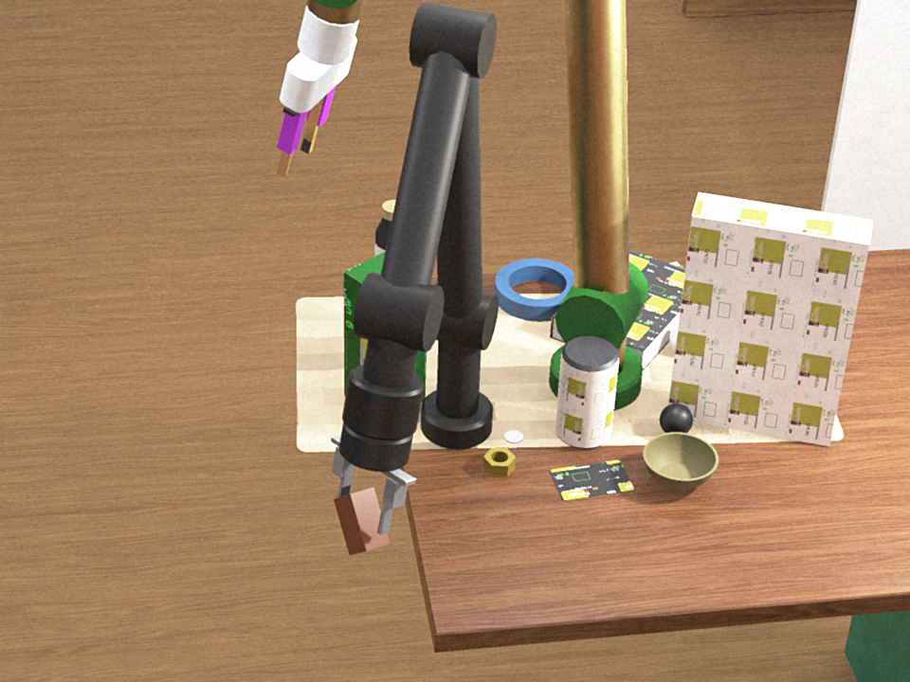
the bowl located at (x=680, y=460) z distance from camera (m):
2.2
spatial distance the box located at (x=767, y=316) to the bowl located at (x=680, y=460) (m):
0.2
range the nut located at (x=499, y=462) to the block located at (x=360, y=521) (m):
0.3
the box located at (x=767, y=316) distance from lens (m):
2.1
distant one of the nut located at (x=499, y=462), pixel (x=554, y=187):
pixel (x=554, y=187)
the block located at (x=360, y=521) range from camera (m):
1.9
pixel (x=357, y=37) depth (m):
4.7
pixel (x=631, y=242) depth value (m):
4.0
